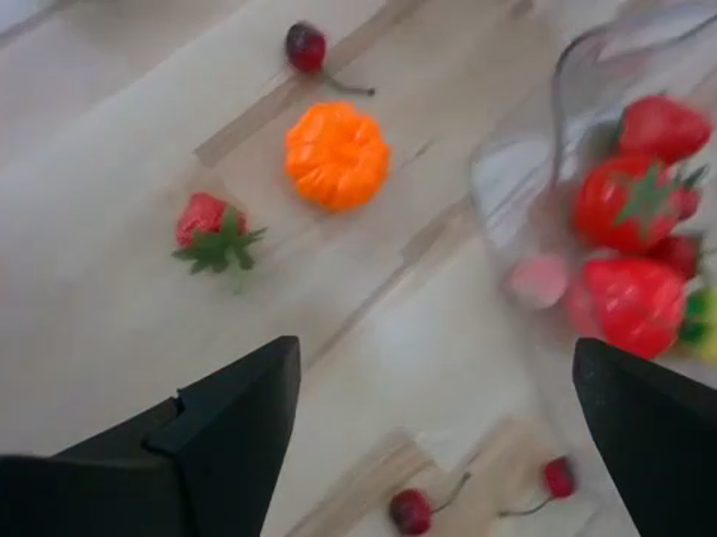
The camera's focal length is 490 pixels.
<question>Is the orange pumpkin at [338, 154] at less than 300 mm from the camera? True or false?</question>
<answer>True.</answer>
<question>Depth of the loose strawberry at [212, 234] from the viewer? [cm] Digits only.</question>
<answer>22.3</answer>
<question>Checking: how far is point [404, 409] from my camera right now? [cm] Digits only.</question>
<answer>26.3</answer>
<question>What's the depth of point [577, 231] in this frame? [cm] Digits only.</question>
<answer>29.0</answer>
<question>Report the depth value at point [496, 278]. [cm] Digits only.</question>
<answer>27.9</answer>
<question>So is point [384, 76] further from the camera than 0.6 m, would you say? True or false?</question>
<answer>False.</answer>
